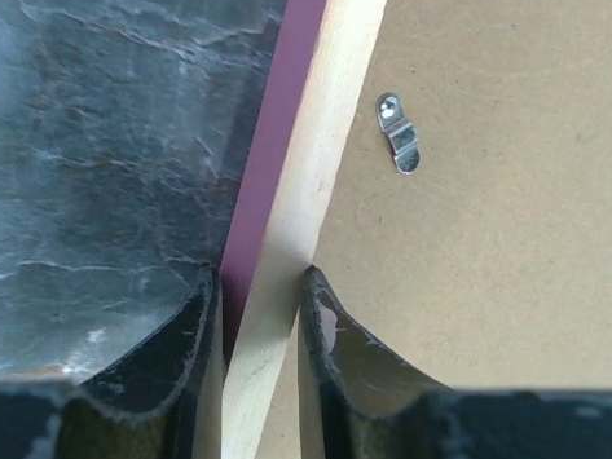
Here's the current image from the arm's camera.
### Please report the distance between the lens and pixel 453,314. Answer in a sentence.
Pixel 453,314 sits 20 cm from the camera.

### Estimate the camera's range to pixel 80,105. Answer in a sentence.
The camera is separated from pixel 80,105 by 12 cm.

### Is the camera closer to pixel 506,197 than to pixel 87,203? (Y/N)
N

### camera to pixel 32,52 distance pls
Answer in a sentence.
In this image, the depth of pixel 32,52 is roughly 11 cm.

